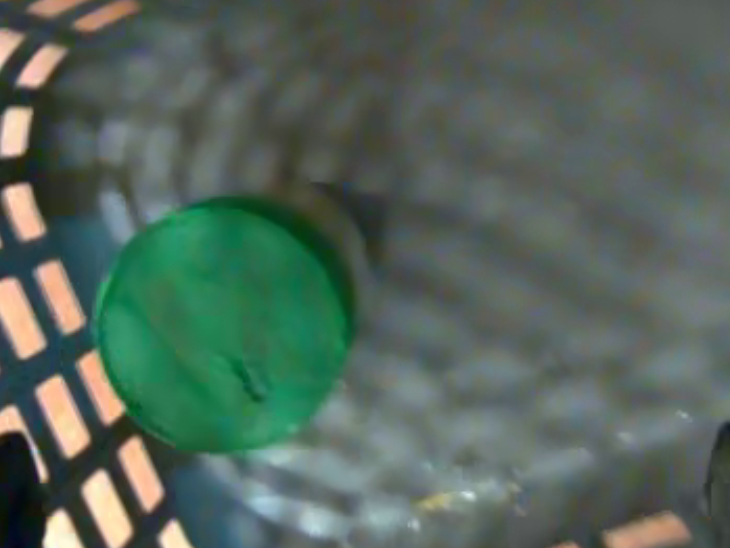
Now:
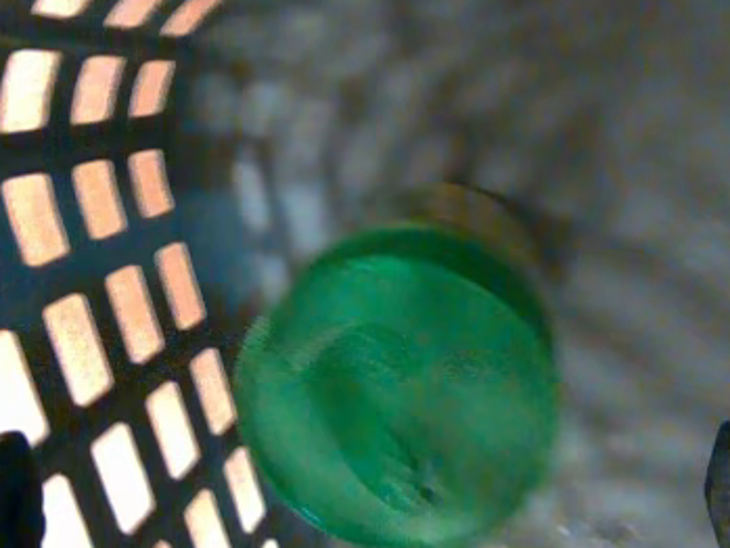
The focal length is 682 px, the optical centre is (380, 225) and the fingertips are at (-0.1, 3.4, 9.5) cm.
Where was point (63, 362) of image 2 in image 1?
out of view
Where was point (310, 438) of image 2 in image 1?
[157, 369]
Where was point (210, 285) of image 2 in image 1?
[87, 297]
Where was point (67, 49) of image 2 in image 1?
out of view
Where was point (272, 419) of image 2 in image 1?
[123, 356]
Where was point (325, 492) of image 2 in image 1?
[174, 412]
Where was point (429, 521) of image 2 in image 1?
[260, 419]
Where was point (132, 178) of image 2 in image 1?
[5, 207]
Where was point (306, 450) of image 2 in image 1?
[155, 379]
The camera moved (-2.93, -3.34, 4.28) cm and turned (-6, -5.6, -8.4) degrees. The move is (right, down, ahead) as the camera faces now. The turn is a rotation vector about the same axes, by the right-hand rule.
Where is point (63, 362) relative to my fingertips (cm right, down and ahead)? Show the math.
Match in image 1: out of view, so can't triangulate
Depth by eye ≈ 15.8 cm
Right of the camera = (x − centre x) × depth ÷ focal length = (63 − 380) × 15.8 ÷ 682 = -7.3 cm
Down from the camera = (y − centre y) × depth ÷ focal length = (362 − 225) × 15.8 ÷ 682 = 3.2 cm
Offset = (right, down, depth) − fingertips = (-7.3, 3.2, 15.8) − (-0.1, 3.4, 9.5) = (-7.2, -0.2, 6.3) cm
Between the fingers? no
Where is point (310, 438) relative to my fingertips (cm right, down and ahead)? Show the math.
Match in image 1: (157, 369)
Lens distortion: small
Without the rotation = (157, 369) rotated by (6, 5.6, 8.4) degrees = (218, 265)
Parallax in y = 265 − 438 = -173 px
Pixels from centre = 265 − 225 = 40 px
Depth = (focal length × move down − pixels from centre × move ahead) ÷ parallax = (682 × (-3.34) − 40 × 4.28) ÷ (-173) = (-2277.88 − 171.2) ÷ (-173) = -2449.08 ÷ (-173) = 14.2 cm
Right of the camera = (x − centre x) × depth ÷ focal length = (310 − 380) × 14.2 ÷ 682 = -1.5 cm
Down from the camera = (y − centre y) × depth ÷ focal length = (438 − 225) × 14.2 ÷ 682 = 4.4 cm
Offset = (right, down, depth) − fingertips = (-1.5, 4.4, 14.2) − (-0.1, 3.4, 9.5) = (-1.4, 1.0, 4.7) cm
Between the fingers? no
